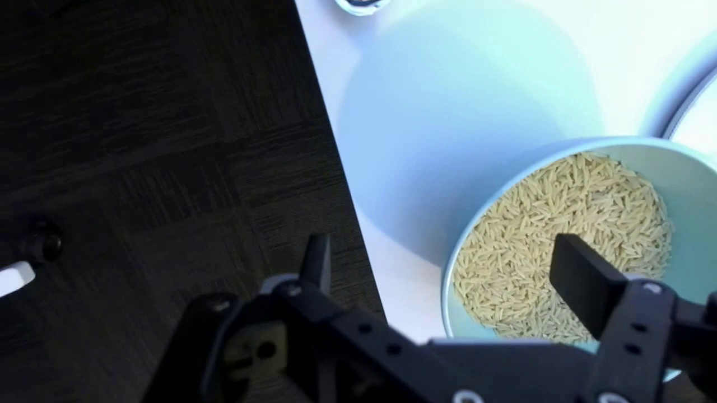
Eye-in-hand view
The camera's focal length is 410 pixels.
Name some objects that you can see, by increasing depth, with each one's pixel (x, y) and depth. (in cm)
1. light blue bowl: [686, 181]; 23.0 cm
2. black caster wheel: [43, 242]; 86.8 cm

